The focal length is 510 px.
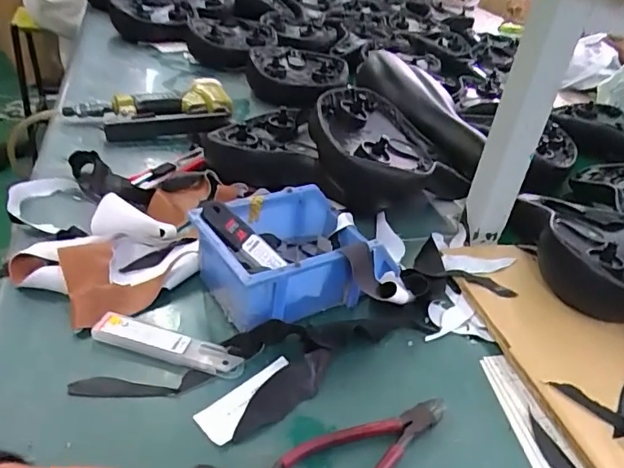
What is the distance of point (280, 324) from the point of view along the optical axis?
0.438 m

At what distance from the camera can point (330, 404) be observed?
0.411 m

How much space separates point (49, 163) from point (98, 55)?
532mm

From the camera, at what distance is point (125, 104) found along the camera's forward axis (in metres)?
0.765

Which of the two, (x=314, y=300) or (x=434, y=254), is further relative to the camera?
(x=434, y=254)

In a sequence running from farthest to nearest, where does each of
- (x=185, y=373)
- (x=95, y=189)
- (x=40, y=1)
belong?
1. (x=40, y=1)
2. (x=95, y=189)
3. (x=185, y=373)

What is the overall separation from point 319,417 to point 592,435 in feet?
0.740

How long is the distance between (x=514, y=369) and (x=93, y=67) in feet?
3.282

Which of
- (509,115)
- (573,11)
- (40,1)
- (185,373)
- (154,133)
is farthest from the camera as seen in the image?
(40,1)

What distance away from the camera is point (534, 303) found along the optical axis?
0.527m

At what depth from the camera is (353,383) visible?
0.430 metres

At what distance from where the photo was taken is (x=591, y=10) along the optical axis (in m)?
0.467

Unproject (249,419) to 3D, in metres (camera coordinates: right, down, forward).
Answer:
(-0.047, 0.142, 0.394)

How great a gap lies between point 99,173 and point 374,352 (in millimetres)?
390

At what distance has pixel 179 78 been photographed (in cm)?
96.3

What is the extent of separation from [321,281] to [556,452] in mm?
242

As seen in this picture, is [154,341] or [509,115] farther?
[509,115]

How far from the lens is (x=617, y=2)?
474 millimetres

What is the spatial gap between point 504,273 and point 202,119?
0.486 m

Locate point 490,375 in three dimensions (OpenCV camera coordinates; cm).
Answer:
(16.5, 13.0, 45.4)

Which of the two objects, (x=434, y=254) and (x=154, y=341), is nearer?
(x=154, y=341)

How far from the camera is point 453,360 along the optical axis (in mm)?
465

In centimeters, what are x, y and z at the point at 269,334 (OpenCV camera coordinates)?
(-3.6, 8.6, 44.2)
